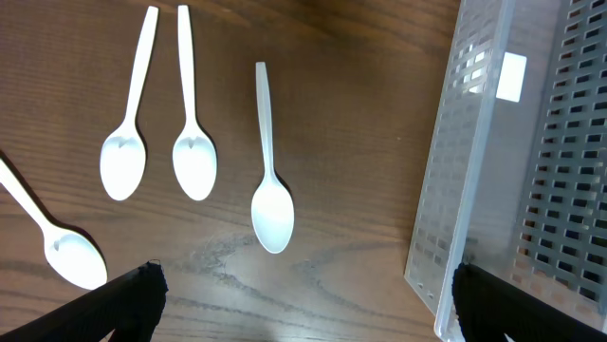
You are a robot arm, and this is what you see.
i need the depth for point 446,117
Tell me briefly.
Close to 10.9 inches.

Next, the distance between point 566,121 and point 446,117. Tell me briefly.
~4.3 inches

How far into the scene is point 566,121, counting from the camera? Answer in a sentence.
Its depth is about 10.8 inches.

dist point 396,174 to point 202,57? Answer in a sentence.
They're about 8.2 inches apart.

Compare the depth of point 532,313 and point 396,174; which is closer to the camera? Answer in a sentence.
Point 532,313 is closest.

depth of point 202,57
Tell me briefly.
10.7 inches or so.

